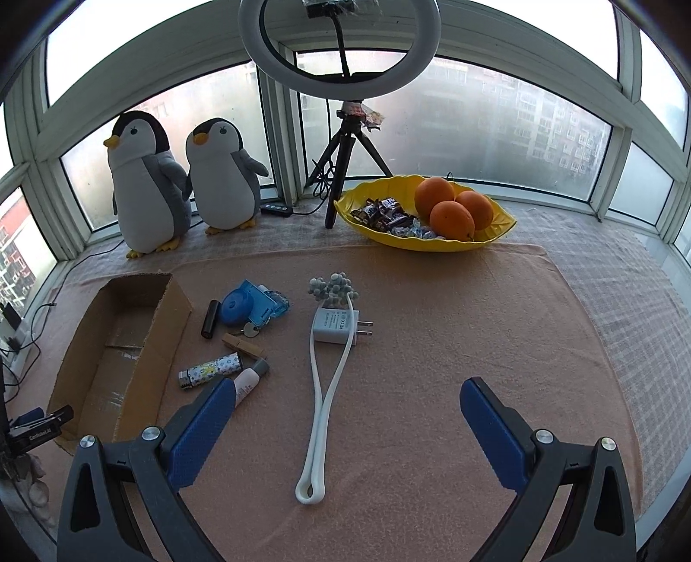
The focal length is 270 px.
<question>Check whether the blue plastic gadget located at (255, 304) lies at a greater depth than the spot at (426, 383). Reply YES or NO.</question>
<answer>YES</answer>
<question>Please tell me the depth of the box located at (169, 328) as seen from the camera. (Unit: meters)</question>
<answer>approximately 0.28 m</answer>
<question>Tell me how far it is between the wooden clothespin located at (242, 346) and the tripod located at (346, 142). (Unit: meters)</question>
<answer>approximately 0.34 m</answer>
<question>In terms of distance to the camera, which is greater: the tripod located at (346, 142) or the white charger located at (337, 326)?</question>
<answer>the tripod</answer>
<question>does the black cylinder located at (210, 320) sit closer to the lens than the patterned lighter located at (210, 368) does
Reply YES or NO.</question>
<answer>NO</answer>
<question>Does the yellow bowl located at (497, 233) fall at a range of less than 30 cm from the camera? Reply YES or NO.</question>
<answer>NO</answer>
